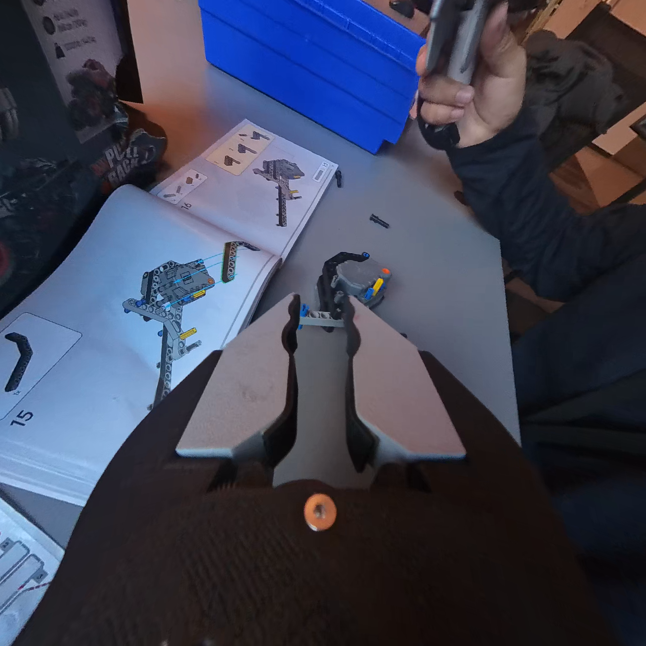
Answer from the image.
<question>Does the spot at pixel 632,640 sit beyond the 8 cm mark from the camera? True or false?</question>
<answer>true</answer>
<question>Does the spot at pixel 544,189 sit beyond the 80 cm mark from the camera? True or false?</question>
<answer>false</answer>
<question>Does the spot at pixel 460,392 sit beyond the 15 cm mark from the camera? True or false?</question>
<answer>false</answer>
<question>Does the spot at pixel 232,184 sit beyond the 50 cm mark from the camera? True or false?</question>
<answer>false</answer>
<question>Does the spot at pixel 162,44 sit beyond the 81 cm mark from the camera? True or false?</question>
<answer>false</answer>
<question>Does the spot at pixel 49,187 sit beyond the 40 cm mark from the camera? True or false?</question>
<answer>false</answer>
